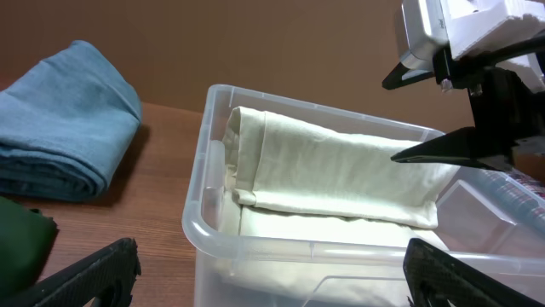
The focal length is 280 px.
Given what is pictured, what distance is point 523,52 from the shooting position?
0.130 meters

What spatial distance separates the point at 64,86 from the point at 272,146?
295 mm

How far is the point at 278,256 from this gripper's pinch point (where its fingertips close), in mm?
56

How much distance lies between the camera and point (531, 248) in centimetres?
29.9

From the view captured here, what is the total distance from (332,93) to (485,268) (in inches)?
18.50

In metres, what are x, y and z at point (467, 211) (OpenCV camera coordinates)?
(0.260, 0.077, 0.367)

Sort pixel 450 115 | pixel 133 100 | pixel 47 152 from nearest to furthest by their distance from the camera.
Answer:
pixel 47 152, pixel 133 100, pixel 450 115

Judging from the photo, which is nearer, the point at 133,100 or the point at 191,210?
the point at 191,210

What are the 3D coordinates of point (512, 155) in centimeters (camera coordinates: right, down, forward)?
(14.7, 0.1, 16.8)

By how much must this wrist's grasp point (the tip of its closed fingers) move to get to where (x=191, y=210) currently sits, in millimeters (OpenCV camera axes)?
(-46, -2, 62)

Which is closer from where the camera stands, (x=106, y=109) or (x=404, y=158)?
(x=404, y=158)

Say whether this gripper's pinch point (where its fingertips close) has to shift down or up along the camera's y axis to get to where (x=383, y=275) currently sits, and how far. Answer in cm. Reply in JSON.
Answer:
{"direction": "down", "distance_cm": 4.4}

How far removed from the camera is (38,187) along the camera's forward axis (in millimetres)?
288

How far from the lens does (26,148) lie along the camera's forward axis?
268mm

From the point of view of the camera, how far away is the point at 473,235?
0.349 m

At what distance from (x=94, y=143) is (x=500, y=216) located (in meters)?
0.491

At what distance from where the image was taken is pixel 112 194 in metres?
0.330

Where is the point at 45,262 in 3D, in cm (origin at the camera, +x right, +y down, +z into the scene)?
(-19.9, 9.4, 23.9)

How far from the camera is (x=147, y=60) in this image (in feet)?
1.744

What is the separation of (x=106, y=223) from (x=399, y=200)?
0.372 meters

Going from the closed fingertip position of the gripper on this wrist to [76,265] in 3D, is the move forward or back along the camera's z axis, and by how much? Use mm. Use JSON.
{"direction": "back", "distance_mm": 24}

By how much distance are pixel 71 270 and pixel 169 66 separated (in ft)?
1.764

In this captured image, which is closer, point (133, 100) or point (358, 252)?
point (358, 252)

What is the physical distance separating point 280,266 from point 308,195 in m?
0.210

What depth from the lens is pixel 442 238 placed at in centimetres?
38.6

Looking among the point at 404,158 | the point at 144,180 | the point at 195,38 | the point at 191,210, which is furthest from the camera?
the point at 195,38

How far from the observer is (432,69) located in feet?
0.507
